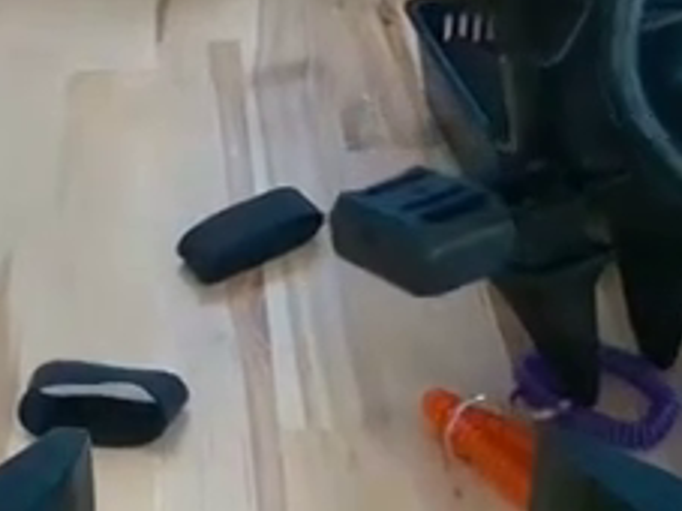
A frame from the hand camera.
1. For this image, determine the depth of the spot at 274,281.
The spot at 274,281 sits about 0.392 meters away.
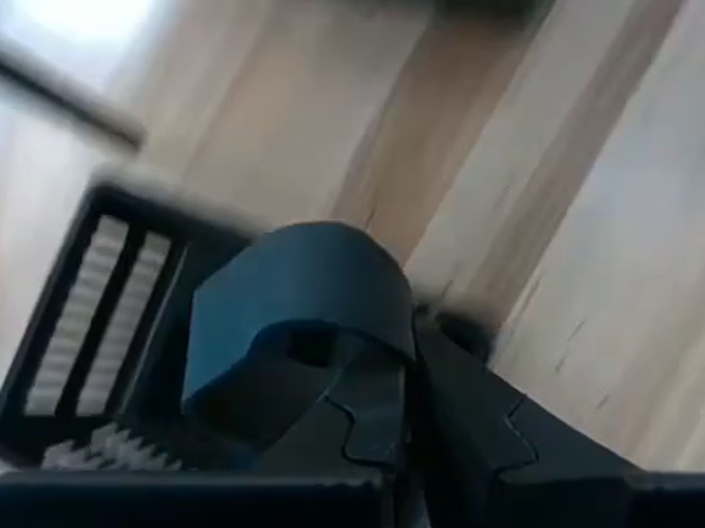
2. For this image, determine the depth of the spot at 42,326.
The spot at 42,326 sits about 0.207 meters away.
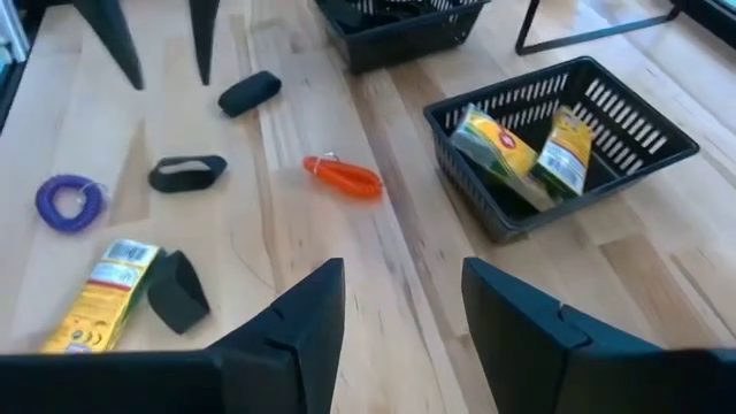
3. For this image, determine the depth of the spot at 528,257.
The spot at 528,257 sits about 0.264 meters away.
